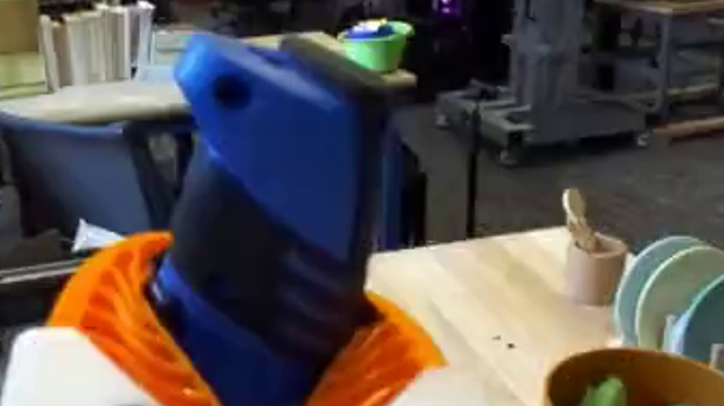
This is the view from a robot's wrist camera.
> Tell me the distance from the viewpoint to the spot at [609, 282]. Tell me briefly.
Close to 0.87 metres.
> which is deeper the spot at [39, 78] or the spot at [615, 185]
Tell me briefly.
The spot at [615, 185] is deeper.
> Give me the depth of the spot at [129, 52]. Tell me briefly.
It's roughly 2.20 metres from the lens.
